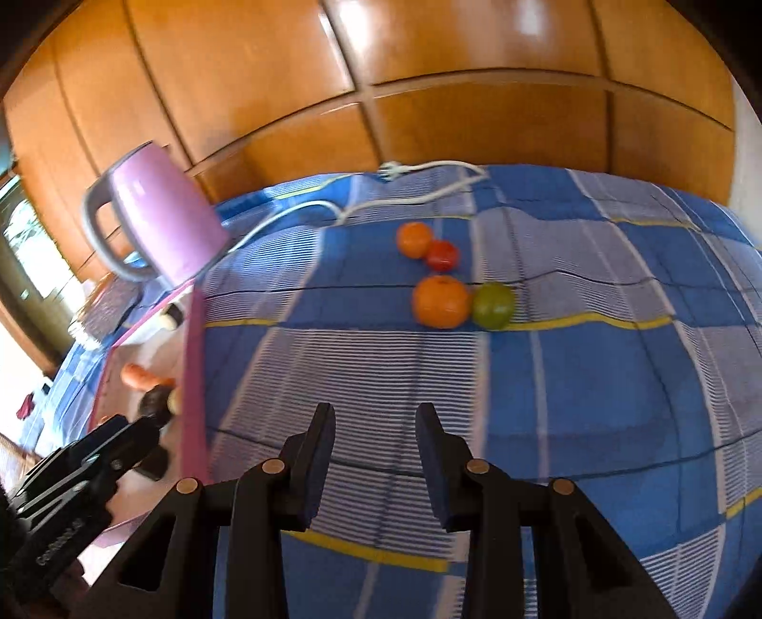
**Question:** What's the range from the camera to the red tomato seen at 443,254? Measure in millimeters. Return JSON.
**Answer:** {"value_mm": 237}

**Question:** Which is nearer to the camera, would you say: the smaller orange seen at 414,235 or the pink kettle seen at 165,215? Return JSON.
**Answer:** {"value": "smaller orange"}

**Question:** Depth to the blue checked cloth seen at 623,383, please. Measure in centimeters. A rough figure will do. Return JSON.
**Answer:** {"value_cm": 13}

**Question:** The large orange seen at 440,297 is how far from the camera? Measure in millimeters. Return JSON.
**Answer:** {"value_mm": 192}

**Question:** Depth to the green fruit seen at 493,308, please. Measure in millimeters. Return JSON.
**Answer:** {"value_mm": 180}

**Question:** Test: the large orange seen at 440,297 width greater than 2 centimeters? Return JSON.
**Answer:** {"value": true}

